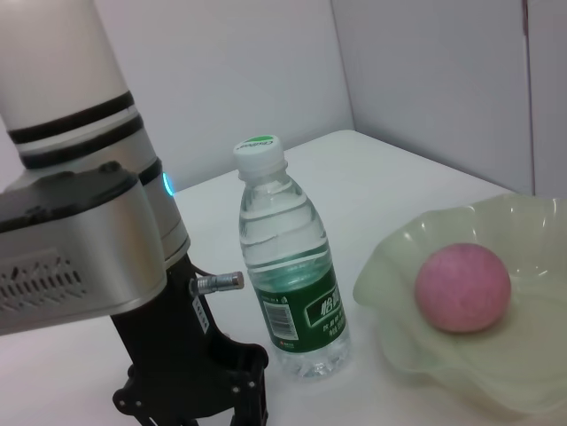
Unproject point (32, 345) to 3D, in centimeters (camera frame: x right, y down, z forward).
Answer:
(-25.0, 12.8, 52.7)

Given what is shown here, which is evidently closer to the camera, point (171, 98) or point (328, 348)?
point (328, 348)

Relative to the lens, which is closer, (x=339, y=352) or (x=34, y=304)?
(x=34, y=304)

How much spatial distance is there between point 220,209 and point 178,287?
1.451 feet

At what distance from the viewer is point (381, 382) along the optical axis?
1.250ft

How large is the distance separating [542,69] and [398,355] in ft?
0.995

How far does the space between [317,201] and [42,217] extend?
18.95 inches

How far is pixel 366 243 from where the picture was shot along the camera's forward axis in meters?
0.551

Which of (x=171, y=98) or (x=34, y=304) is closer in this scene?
(x=34, y=304)

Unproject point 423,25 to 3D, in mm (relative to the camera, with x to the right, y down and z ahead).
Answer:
(153, -216, 619)

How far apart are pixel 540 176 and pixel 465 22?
0.564ft

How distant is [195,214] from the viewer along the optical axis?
28.21 inches

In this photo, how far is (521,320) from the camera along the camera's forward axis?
15.73 inches

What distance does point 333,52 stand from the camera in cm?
85.3

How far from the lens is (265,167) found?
0.336m

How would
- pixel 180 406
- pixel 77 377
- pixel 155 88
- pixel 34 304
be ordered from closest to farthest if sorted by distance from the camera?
pixel 34 304 → pixel 180 406 → pixel 77 377 → pixel 155 88

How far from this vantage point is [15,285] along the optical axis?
0.214m

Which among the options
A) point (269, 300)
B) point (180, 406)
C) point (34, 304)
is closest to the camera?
point (34, 304)

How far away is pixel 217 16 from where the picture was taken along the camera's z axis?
764 mm

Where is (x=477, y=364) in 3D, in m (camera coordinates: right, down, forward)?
(0.130, 0.104, 0.374)

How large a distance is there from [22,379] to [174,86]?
0.448 m

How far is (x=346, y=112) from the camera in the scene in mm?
899

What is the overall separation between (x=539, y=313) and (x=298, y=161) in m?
0.462
